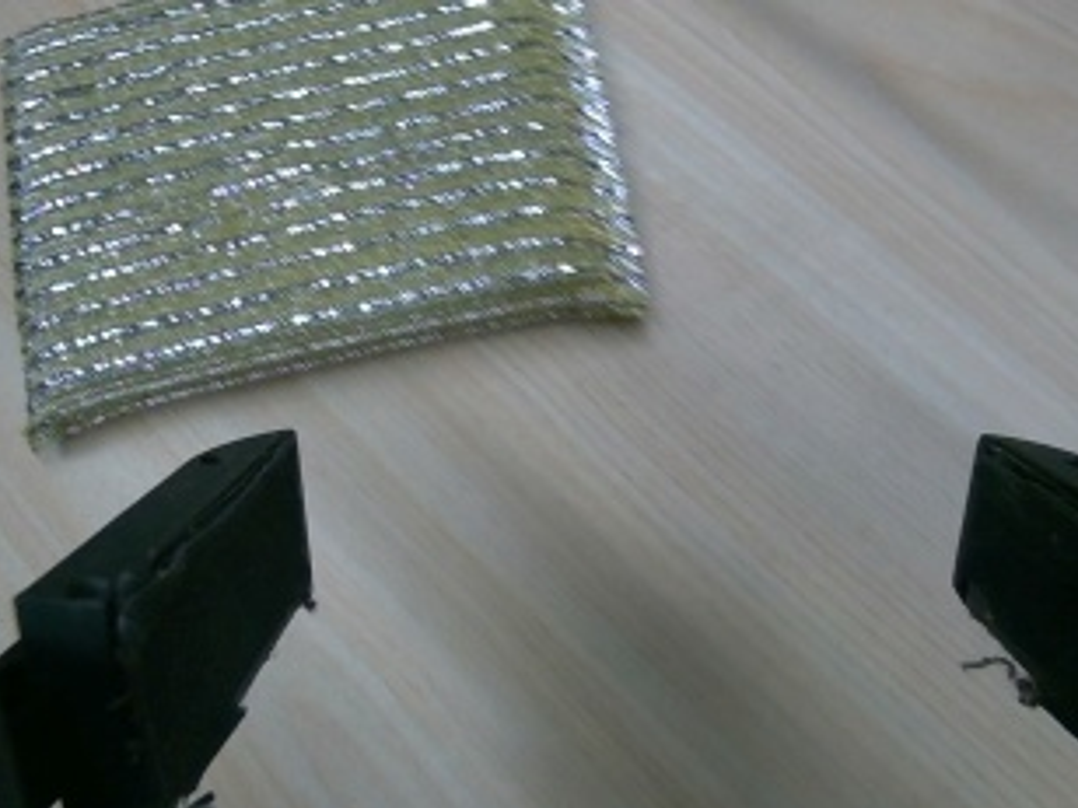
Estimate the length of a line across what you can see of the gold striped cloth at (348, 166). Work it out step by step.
True size ≈ 12.9 cm
Endpoints: (16, 237), (605, 112)
Size in the image = √((605 - 16)² + (237 - 112)²) = 602 px
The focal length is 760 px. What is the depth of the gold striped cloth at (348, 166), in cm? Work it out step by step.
Distance from the camera = focal length · true size / size in the image = 760 · 12.9 / 602 = 16.3 cm
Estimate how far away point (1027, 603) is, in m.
0.081
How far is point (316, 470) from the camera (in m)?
0.152
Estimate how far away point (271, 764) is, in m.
0.139
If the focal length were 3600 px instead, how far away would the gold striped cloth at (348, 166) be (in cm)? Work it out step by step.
Distance from the camera = focal length · true size / size in the image = 3600 · 12.9 / 602 = 77.1 cm
